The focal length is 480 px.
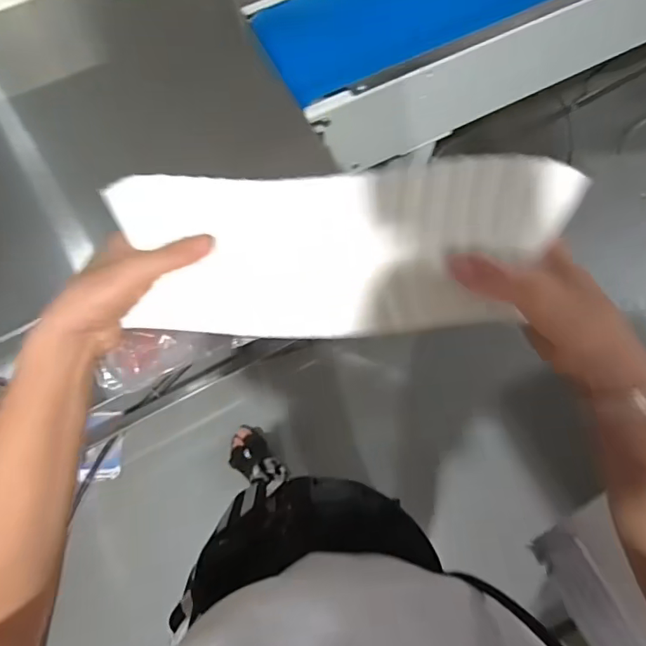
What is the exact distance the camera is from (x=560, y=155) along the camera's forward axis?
1.210m

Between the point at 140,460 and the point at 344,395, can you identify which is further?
the point at 344,395

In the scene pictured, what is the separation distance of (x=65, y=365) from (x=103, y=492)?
3.846ft

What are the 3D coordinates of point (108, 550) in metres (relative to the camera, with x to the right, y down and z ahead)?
(-0.582, 0.618, 1.316)

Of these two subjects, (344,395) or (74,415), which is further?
(344,395)

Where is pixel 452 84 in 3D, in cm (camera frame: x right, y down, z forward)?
(25.5, -47.2, 95.7)

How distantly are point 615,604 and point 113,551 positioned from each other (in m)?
1.272

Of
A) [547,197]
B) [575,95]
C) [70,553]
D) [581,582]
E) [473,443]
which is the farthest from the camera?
[575,95]

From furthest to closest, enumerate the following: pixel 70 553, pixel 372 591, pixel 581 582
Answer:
pixel 70 553, pixel 581 582, pixel 372 591

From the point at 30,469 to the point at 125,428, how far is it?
114.0 cm

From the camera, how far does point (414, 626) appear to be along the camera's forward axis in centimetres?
26.2

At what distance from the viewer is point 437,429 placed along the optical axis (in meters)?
1.536

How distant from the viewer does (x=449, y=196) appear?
0.336 m

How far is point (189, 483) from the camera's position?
56.01 inches

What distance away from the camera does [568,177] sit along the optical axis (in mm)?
334

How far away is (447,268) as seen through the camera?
1.102 feet

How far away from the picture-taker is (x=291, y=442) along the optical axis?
1408 mm

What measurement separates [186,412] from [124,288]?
1.159 metres

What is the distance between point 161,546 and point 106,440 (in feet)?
1.106

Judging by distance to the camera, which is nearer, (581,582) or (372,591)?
(372,591)

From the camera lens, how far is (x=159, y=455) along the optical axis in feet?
4.612

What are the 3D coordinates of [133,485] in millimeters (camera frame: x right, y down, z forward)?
(-536, 459, 1372)

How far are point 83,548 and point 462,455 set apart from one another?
110.9 cm
